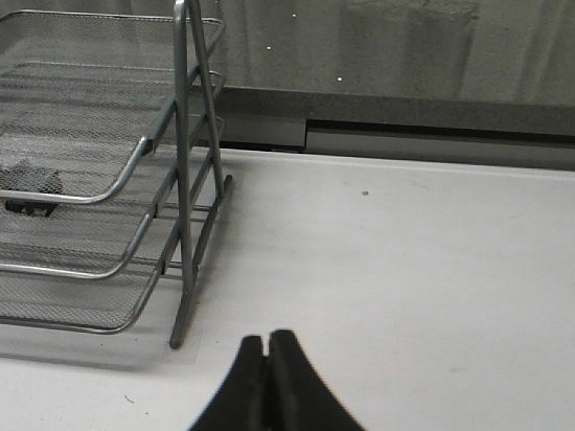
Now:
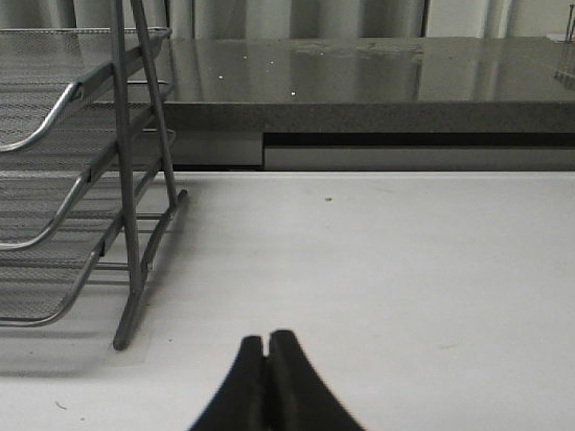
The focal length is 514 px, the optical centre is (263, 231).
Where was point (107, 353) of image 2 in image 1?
[164, 350]
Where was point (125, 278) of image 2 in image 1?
[179, 274]
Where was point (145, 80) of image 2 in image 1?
[202, 90]
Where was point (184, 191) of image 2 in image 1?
[229, 177]
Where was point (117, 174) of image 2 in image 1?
[174, 187]
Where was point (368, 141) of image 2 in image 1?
[410, 132]
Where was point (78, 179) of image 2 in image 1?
[146, 216]
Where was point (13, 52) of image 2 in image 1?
[73, 36]
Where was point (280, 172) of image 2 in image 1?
[321, 155]
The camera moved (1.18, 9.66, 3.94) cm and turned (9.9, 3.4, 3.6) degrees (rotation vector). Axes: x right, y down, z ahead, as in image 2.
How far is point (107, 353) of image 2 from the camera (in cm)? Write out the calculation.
In image 1: (164, 350)
Lens distortion: small
Corrected for the turn = (164, 350) rotated by (-9.9, -3.4, -3.6) degrees = (136, 458)
Shift in y = 458 - 353 = 105 px
Pixels from centre = 458 - 231 = 227 px
Depth = (focal length × move down - pixels from centre × move ahead) / shift = (514 × 9.66 - 227 × 3.94) / 105 = (4965.24 - 894.38) / 105 = 4070.86 / 105 = 38.8 cm
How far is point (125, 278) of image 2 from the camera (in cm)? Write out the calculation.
In image 1: (179, 274)
Lens distortion: small
Corrected for the turn = (179, 274) rotated by (-9.9, -3.4, -3.6) degrees = (150, 373)
Shift in y = 373 - 278 = 95 px
Pixels from centre = 373 - 231 = 142 px
Depth = (focal length × move down - pixels from centre × move ahead) / shift = (514 × 9.66 - 142 × 3.94) / 95 = (4965.24 - 559.48) / 95 = 4405.76 / 95 = 46.4 cm
